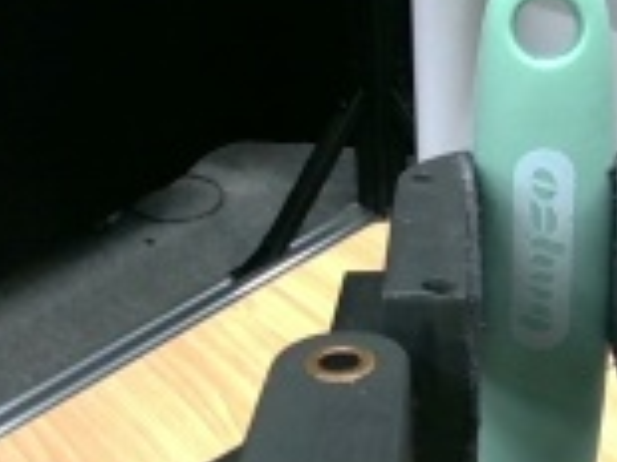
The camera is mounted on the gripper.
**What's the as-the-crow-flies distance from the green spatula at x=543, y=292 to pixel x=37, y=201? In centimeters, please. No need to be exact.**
approximately 172 centimeters

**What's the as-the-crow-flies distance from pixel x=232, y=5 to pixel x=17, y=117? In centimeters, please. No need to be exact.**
approximately 48 centimeters

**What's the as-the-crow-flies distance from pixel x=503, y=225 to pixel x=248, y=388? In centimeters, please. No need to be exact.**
approximately 55 centimeters

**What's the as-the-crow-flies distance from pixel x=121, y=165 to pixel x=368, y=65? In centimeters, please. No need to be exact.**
approximately 54 centimeters

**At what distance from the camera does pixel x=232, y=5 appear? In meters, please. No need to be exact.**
approximately 1.82 meters

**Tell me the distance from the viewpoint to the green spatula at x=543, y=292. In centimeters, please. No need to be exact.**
approximately 11 centimeters

